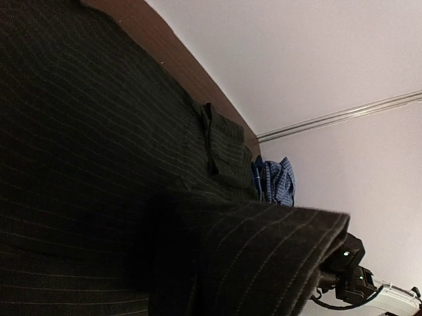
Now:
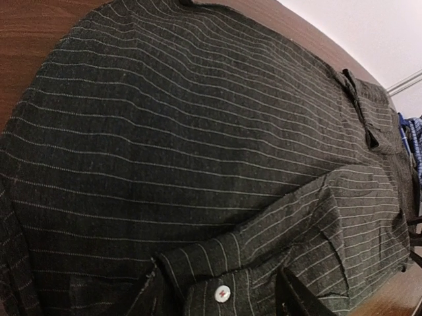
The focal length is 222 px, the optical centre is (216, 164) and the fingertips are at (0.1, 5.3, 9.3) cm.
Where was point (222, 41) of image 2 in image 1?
[89, 43]
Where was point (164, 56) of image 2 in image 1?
[30, 39]
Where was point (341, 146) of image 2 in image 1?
[172, 163]
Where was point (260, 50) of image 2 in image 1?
[120, 60]
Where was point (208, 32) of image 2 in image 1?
[81, 32]
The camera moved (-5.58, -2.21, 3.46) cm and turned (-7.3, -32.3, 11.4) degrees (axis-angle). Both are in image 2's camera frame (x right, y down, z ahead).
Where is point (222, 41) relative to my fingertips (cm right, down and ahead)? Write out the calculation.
In image 1: (89, 43)
Lens distortion: too large to triangulate
Estimated depth ≈ 20.8 cm
Right of the camera ≈ 0.6 cm
Down from the camera ≈ -12.9 cm
Offset = (right, down, depth) - fingertips = (0.6, -12.9, 20.8) - (0.1, 5.3, 9.3) = (0.5, -18.2, 11.5) cm
Would the fingertips close on that exact spot? no
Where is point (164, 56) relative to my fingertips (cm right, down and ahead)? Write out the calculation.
In image 1: (30, 39)
Lens distortion: too large to triangulate
Estimated depth ≈ 15.9 cm
Right of the camera ≈ -4.1 cm
Down from the camera ≈ -8.6 cm
Offset = (right, down, depth) - fingertips = (-4.1, -8.6, 15.9) - (0.1, 5.3, 9.3) = (-4.2, -13.9, 6.6) cm
Would the fingertips close on that exact spot? no
